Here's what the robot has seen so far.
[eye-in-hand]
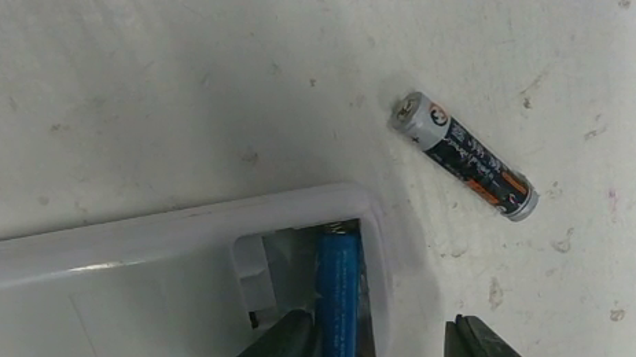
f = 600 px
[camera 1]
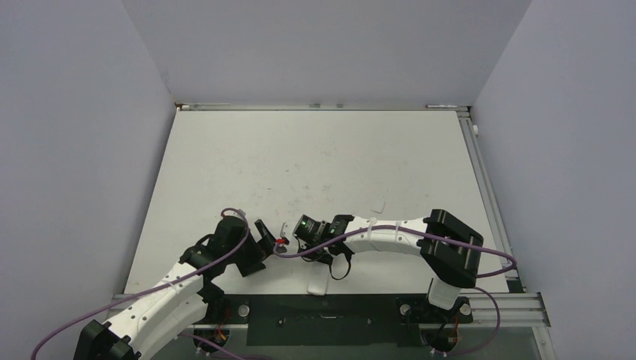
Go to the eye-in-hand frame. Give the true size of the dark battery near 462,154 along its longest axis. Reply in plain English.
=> Approximately 4.3 cm.
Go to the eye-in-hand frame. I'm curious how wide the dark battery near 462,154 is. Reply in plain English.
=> 1.0 cm, roughly.
